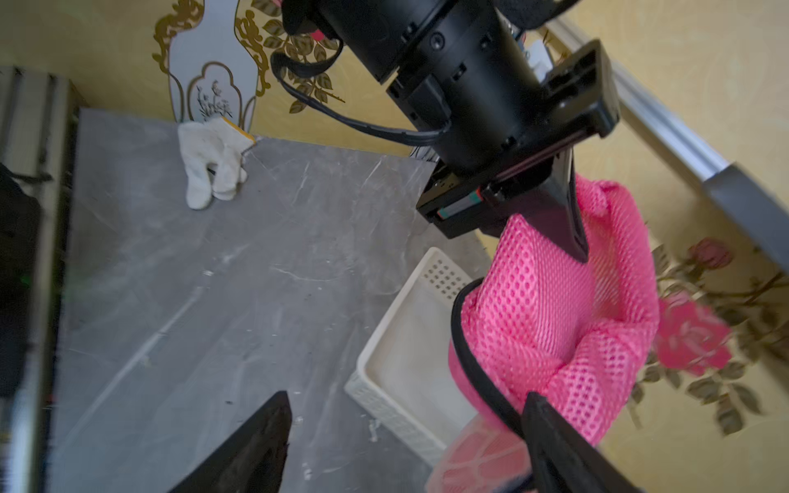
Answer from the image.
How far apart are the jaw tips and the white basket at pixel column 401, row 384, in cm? Distance is 35.4 cm.
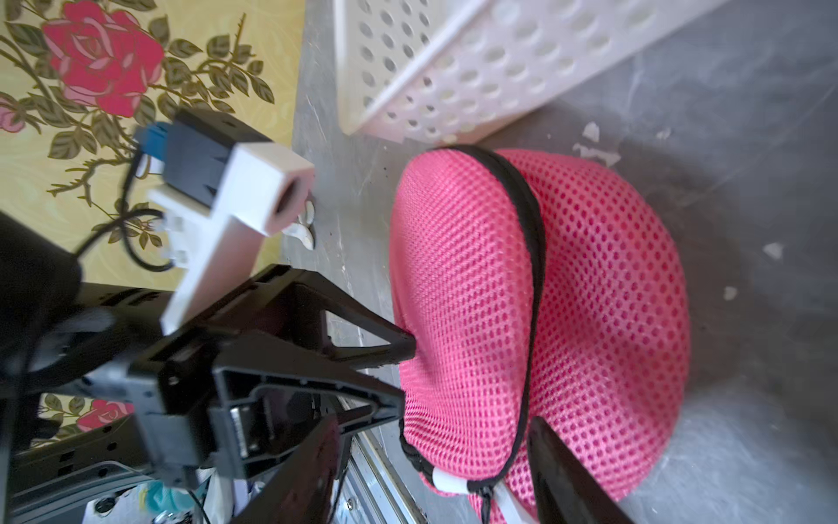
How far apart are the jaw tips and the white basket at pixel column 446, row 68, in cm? Distance is 12.3 cm.
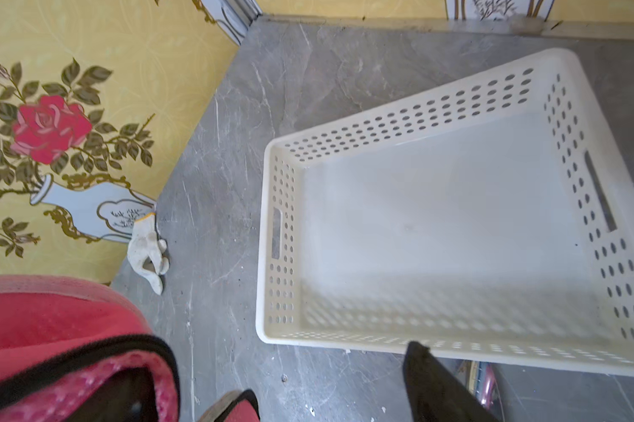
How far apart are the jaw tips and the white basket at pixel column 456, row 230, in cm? Distance is 31.8 cm.
